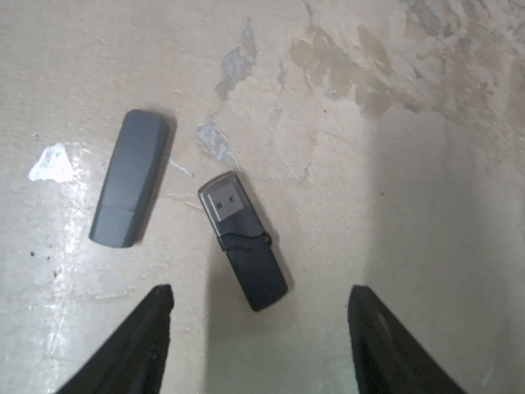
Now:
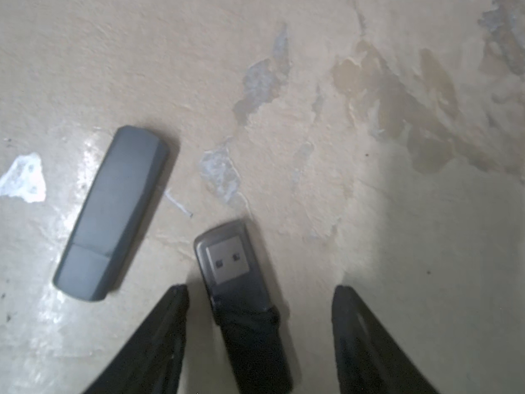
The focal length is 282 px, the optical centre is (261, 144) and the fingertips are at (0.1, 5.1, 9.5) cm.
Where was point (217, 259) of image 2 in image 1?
[218, 202]
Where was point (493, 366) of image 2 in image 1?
[438, 256]
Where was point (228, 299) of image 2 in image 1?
[229, 231]
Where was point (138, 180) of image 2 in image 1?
[148, 151]
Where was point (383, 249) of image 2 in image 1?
[346, 181]
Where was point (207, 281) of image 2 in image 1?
[212, 219]
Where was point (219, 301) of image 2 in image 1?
[223, 233]
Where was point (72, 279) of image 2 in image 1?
[105, 232]
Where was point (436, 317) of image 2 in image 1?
[392, 226]
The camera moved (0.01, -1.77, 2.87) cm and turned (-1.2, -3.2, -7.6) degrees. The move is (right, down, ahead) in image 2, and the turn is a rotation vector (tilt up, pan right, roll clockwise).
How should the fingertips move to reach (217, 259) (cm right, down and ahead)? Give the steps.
Match in image 1: (218, 202)
Lens distortion: small
With the camera's turn undone = (218, 202) rotated by (1.2, 3.2, 7.6) degrees = (227, 190)
Shift in y = 190 - 259 = -69 px
Pixels from centre = 190 - 144 = 46 px
Depth = (focal length * move down - pixels from centre * move ahead) / shift = (282 * (-1.77) - 46 * 2.87) / (-69) = (-499.14 - 132.02) / (-69) = -631.16 / (-69) = 9.1 cm
Right of the camera: about -1.4 cm
Down from the camera: about 3.5 cm
Offset = (right, down, depth) - fingertips = (-1.4, 3.5, 9.1) - (0.1, 5.1, 9.5) = (-1.5, -1.6, -0.4) cm
Between the fingers? maybe
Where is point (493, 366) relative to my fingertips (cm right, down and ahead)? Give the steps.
Match in image 1: (438, 256)
Lens distortion: small
With the camera's turn undone = (438, 256) rotated by (1.2, 3.2, 7.6) degrees = (442, 277)
Shift in y = 277 - 366 = -89 px
Pixels from centre = 277 - 144 = 133 px
Depth = (focal length * move down - pixels from centre * move ahead) / shift = (282 * (-1.77) - 133 * 2.87) / (-89) = (-499.14 - 381.71) / (-89) = -880.85 / (-89) = 9.9 cm
Right of the camera: about 8.2 cm
Down from the camera: about 7.3 cm
Offset = (right, down, depth) - fingertips = (8.2, 7.3, 9.9) - (0.1, 5.1, 9.5) = (8.1, 2.2, 0.4) cm
Between the fingers? no
